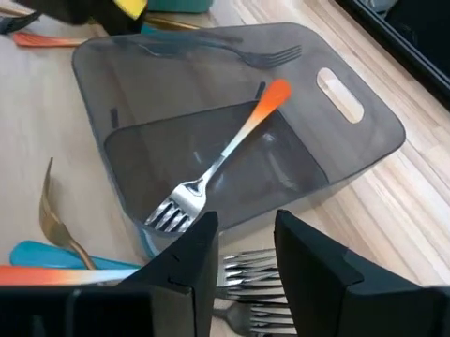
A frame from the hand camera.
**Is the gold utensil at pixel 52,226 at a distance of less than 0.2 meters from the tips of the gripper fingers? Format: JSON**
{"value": true}

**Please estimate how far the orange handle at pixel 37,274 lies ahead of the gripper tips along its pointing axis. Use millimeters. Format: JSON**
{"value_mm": 43}

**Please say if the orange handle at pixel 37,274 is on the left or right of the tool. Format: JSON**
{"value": "left"}

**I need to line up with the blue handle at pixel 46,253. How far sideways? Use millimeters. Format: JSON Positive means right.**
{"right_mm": -118}

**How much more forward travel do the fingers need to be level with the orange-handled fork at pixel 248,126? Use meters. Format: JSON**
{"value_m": 0.170}

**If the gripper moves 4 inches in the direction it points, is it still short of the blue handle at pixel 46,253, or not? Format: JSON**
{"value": false}

